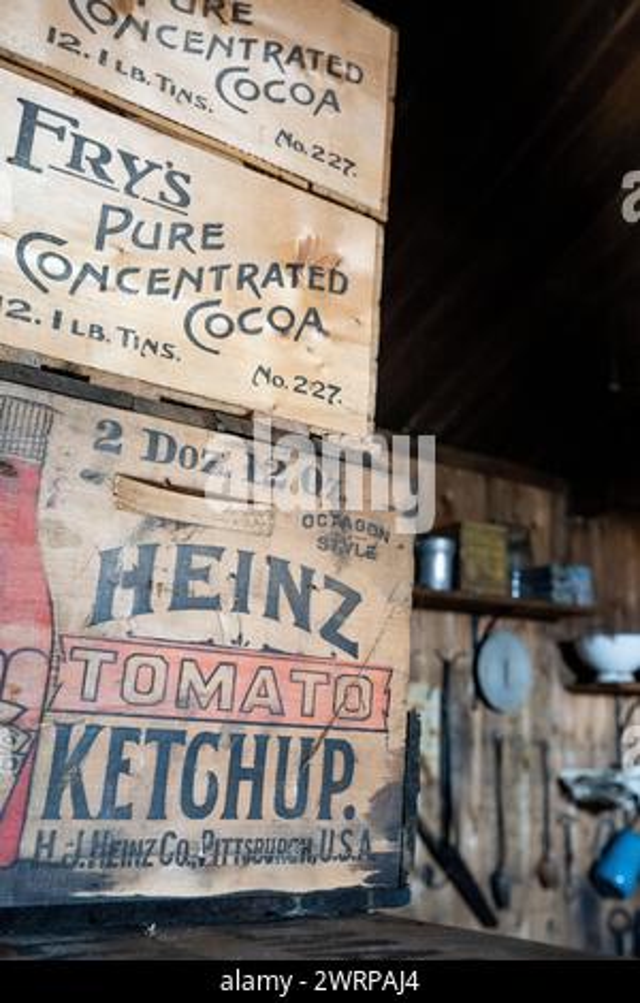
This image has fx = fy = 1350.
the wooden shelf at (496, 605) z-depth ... 3.9 metres
